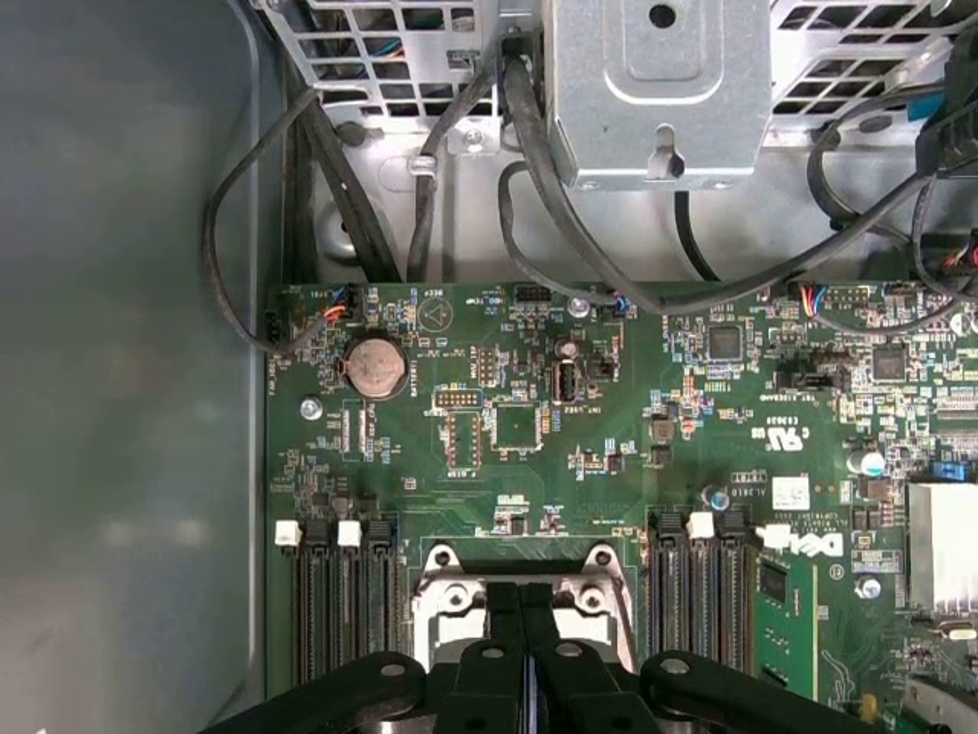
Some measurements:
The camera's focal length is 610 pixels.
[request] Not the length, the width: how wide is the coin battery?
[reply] 2.2 cm
